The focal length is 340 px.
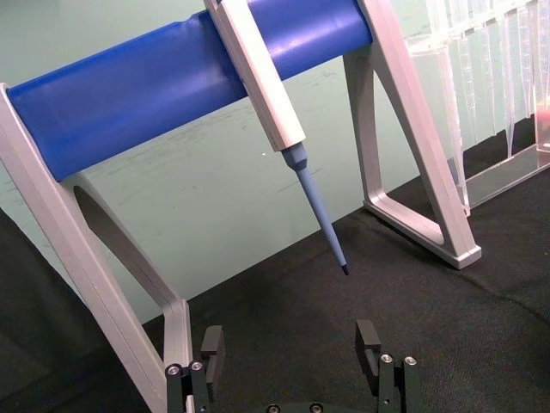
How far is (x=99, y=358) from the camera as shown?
0.38 metres

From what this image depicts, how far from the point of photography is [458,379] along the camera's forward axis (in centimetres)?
22.4

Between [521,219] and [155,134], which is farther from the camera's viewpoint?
[521,219]

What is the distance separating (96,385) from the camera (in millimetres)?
343

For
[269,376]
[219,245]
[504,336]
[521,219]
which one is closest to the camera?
[504,336]

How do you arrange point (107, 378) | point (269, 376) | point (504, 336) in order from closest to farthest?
point (504, 336) → point (269, 376) → point (107, 378)

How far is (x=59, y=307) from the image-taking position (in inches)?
22.29

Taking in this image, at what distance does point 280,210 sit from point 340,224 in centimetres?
32.0

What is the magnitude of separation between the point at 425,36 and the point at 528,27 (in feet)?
0.46

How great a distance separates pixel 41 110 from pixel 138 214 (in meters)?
0.44

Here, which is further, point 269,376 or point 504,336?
point 269,376

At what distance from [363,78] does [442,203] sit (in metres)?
0.14

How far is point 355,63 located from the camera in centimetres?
31.9

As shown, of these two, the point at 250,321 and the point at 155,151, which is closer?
the point at 250,321

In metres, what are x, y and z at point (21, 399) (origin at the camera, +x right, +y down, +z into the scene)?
(-0.269, 0.209, 0.355)

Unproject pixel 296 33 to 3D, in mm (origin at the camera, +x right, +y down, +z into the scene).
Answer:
(15, -125, 253)

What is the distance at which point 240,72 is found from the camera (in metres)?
0.23

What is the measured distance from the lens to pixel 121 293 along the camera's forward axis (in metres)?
0.24

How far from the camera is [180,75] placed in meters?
0.24

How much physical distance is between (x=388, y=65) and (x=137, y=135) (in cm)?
19.6

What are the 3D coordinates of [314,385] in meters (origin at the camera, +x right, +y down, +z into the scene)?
(0.029, 0.140, 0.257)

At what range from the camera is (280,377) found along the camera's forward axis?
0.897 ft

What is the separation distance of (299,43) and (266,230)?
20.89 inches
